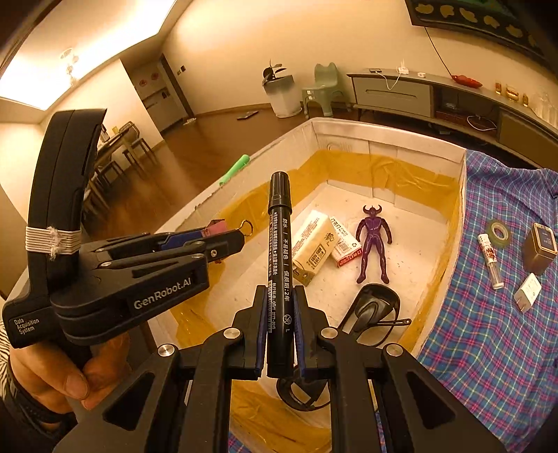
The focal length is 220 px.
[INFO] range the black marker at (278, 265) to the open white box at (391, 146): 22 centimeters
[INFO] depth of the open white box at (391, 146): 22 centimeters
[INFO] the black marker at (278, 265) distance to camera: 12 centimeters
